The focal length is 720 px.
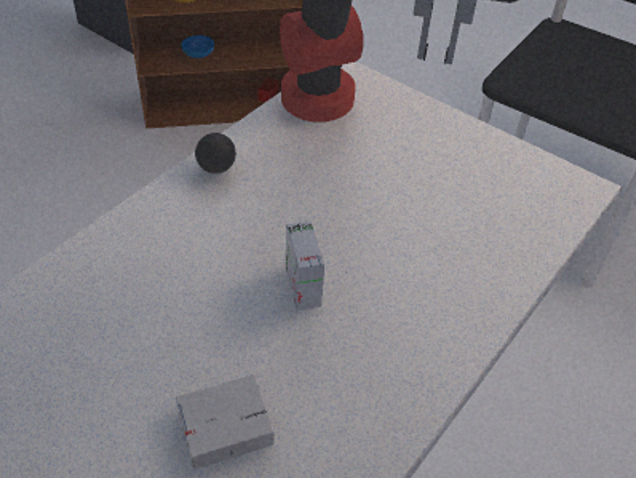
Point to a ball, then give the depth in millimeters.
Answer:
(214, 152), 962 millimeters

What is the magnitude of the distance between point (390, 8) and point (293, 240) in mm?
2217

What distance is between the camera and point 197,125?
89.99 inches

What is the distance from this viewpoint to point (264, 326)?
83.6cm

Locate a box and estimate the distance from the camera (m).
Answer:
(224,421), 0.725 m

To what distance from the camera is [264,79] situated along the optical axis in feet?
7.95

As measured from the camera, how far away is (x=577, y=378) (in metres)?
1.73

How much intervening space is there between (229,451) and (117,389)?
0.15 meters

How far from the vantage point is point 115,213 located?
945 mm

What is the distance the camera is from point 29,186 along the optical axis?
2.07 meters

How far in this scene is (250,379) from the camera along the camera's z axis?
758 millimetres

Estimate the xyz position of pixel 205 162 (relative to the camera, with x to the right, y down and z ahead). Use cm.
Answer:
(-15.3, -10.4, 96.9)

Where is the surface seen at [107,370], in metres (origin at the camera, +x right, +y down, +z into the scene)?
(-0.230, 0.143, 0.788)

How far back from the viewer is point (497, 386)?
1702mm
